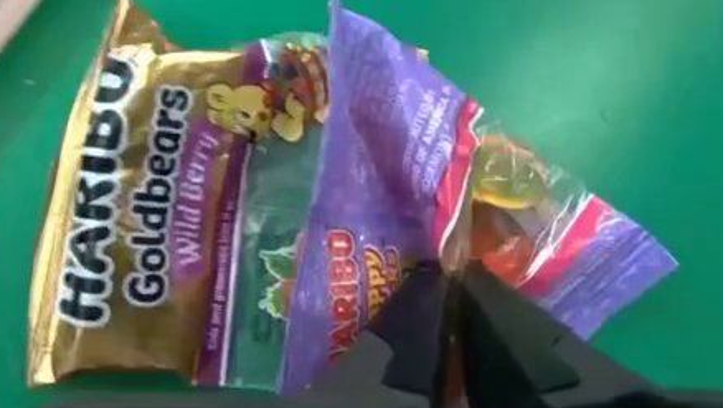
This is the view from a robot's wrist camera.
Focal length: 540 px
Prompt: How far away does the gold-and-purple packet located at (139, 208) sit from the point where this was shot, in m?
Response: Looks like 0.096 m.

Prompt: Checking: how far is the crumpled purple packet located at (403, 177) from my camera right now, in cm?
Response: Looks like 9.8 cm.

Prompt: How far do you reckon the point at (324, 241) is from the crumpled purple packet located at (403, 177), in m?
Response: I'd say 0.019 m.

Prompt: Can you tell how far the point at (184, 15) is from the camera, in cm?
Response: Depth: 11.0 cm.

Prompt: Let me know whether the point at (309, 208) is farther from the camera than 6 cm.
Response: yes

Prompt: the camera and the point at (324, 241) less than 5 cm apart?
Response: no

